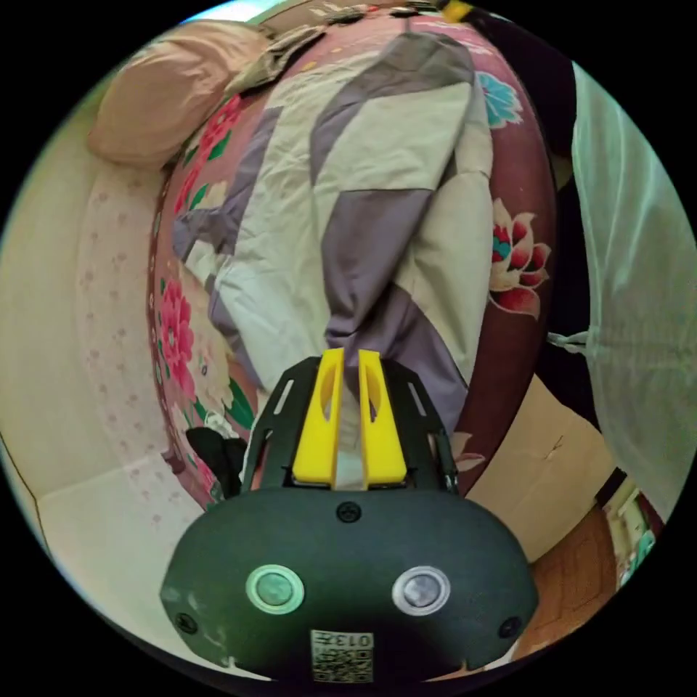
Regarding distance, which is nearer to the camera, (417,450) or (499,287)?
(417,450)

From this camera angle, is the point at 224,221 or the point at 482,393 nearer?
the point at 482,393

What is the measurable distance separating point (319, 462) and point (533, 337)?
0.247 m

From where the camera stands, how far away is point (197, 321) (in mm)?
532

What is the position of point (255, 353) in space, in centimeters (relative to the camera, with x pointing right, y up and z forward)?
(-15.1, 0.0, 30.2)

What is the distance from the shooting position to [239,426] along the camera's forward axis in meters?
0.496

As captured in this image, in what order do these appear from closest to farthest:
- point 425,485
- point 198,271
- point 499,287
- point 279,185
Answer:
point 425,485
point 499,287
point 279,185
point 198,271

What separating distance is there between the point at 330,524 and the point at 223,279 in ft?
1.402

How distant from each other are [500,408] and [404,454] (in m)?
0.215

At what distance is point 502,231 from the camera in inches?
6.37

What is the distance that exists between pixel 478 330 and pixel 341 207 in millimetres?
193

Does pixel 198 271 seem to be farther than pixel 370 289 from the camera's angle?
Yes

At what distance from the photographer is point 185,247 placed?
476mm

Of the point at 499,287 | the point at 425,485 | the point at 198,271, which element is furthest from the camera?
the point at 198,271

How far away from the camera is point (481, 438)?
0.220 meters

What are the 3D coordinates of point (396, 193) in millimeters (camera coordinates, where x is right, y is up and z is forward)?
(44, 157, 161)

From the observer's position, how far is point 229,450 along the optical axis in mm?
503

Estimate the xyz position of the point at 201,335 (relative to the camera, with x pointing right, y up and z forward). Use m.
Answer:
(-0.461, 0.059, 0.530)

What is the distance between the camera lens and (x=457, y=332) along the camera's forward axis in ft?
0.597

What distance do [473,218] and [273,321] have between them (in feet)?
0.973

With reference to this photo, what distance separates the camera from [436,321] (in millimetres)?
192

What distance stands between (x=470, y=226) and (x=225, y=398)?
0.636 metres

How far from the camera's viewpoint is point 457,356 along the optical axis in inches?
7.35
